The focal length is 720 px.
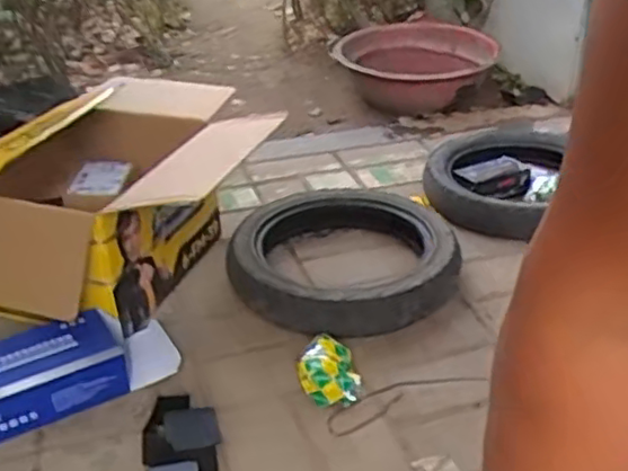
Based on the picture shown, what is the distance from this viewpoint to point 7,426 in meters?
0.832

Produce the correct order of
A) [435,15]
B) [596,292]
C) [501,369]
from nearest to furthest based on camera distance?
[596,292] → [501,369] → [435,15]

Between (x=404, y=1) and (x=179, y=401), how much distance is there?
178.4 cm

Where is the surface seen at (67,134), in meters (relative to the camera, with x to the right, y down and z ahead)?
(-0.374, -0.153, 1.094)

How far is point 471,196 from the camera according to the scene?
4.038 feet

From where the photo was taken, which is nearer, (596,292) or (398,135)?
(596,292)

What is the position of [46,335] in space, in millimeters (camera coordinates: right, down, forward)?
(-334, 125, 903)

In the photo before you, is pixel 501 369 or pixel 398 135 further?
pixel 398 135

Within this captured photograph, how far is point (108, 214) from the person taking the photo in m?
0.897

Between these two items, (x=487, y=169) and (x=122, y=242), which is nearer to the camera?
(x=122, y=242)

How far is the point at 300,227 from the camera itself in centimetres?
121.3

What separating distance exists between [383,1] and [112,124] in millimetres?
1374

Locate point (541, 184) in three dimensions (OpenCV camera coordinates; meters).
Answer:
(0.405, -0.091, 1.288)

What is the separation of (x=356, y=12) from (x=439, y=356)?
159.9 centimetres

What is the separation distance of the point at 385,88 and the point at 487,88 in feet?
0.880

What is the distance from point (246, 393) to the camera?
0.911 metres

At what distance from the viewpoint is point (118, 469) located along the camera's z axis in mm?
802

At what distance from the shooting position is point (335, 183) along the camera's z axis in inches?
54.71

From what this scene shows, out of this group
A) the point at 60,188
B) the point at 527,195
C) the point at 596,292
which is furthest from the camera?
the point at 527,195

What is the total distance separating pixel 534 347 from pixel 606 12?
13.4cm

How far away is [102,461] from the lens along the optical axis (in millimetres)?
809

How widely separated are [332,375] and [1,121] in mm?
1063

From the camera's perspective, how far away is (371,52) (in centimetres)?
183.9
